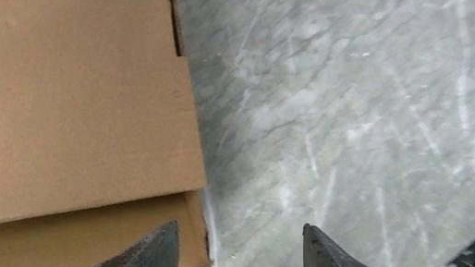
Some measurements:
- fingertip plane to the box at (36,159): 2.8 cm
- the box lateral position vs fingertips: left 8.4 cm
